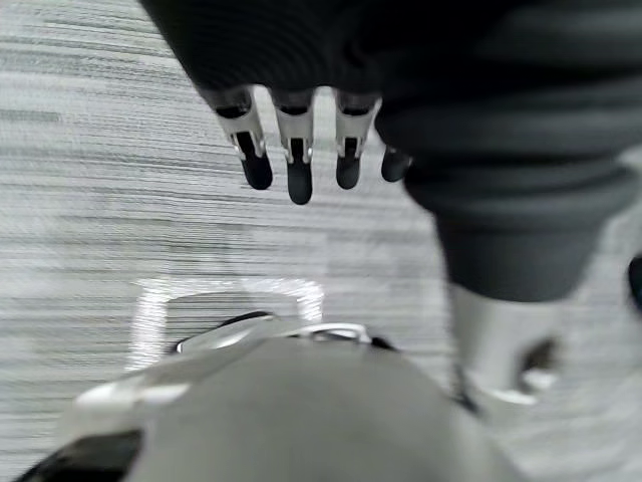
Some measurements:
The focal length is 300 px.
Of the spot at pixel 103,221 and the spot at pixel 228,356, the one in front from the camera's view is the spot at pixel 228,356.
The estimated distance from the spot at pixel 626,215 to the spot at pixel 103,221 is 118 centimeters.
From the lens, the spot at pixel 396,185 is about 63 centimeters away.
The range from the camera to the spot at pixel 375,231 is 61 centimeters.
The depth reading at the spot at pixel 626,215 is 79 centimeters.
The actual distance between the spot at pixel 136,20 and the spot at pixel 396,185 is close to 58 centimeters.
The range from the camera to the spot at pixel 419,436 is 12 centimeters.
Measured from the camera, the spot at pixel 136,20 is 55 centimeters away.
